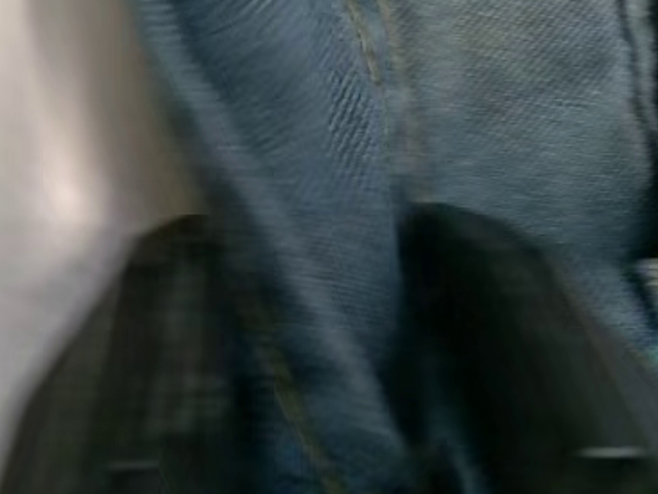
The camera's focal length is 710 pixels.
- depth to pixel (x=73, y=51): 88 mm.
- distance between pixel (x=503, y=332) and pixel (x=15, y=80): 66 mm.
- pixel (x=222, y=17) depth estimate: 80 mm.
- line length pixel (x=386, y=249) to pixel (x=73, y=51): 48 mm.
